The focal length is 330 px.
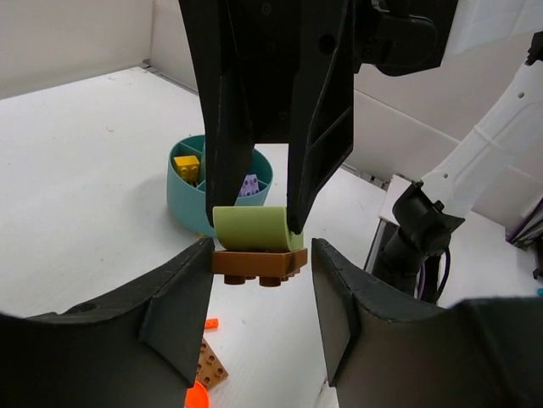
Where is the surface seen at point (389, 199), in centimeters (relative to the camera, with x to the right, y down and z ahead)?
(24.5, -2.0, 70.2)

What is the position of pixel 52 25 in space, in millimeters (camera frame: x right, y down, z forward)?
(-437, -359, 646)

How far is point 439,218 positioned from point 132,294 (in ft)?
1.451

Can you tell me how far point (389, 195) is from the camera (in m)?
0.713

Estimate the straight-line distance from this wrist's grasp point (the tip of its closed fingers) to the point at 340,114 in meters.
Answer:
0.080

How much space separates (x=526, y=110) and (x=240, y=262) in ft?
1.294

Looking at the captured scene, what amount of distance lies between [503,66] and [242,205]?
573 mm

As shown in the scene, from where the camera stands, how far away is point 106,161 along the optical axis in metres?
0.536

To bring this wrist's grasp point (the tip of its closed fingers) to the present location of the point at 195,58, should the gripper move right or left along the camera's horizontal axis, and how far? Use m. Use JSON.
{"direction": "left", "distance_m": 0.030}

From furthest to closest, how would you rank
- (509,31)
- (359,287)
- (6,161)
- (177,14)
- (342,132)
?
(177,14), (6,161), (509,31), (342,132), (359,287)

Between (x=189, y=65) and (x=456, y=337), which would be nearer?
(x=456, y=337)

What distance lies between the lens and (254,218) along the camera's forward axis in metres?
0.139

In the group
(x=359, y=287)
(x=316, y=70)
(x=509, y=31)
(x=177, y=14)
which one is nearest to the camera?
(x=359, y=287)

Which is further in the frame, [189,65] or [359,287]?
[189,65]

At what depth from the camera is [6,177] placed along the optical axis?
45.5 centimetres

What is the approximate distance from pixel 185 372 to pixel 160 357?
0.086ft

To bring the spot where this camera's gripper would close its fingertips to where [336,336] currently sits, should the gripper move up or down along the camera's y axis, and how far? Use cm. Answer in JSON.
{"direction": "down", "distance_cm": 1.9}

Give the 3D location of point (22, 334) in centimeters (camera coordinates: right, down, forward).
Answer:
(-3.3, 1.6, 4.3)

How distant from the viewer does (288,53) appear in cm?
16.9

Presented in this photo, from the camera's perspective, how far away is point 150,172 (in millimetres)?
549

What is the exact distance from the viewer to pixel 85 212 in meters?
0.451

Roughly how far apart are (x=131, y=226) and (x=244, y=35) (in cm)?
36.1

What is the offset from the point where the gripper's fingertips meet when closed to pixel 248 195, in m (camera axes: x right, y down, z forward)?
(-0.028, -0.034, 0.284)

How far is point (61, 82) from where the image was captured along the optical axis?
721 millimetres

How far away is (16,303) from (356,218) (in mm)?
515

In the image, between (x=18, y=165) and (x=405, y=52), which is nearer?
(x=405, y=52)

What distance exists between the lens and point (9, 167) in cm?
46.8
